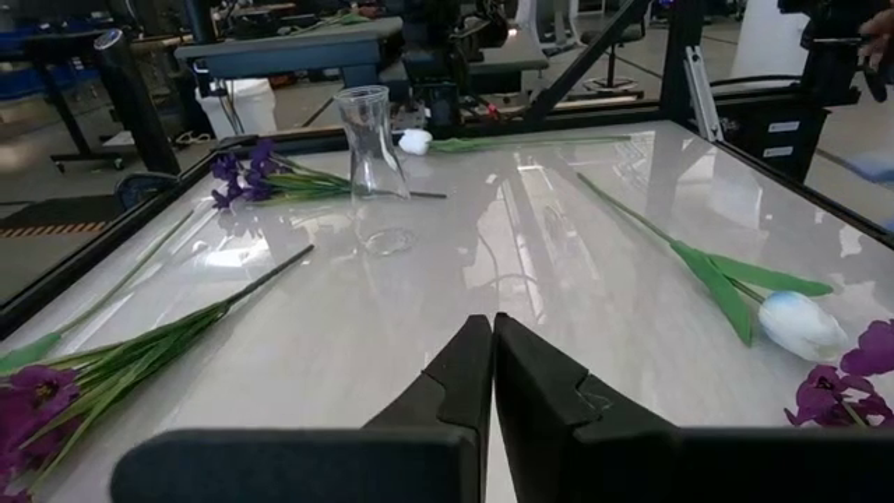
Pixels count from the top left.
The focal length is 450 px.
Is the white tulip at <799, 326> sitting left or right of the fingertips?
Easy: right.
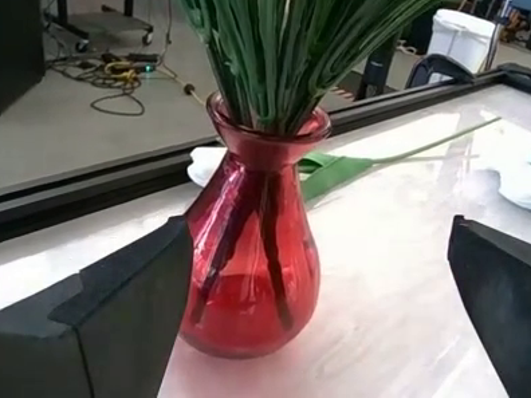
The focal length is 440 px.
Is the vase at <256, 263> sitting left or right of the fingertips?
Easy: left.
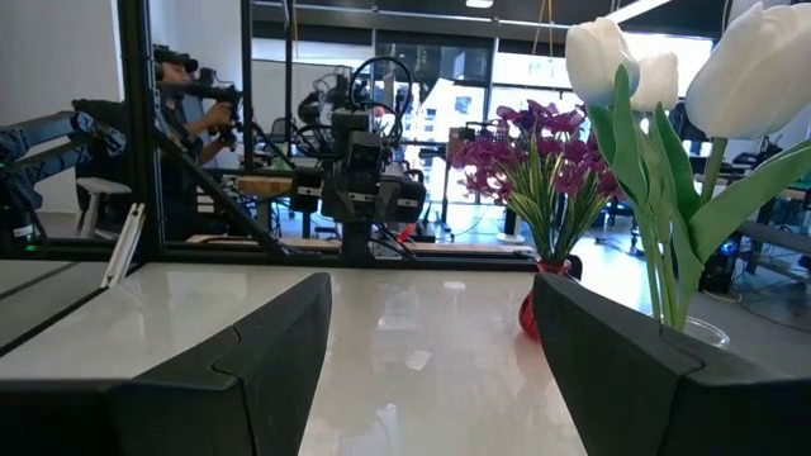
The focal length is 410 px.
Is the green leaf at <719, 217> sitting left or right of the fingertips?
Easy: right.
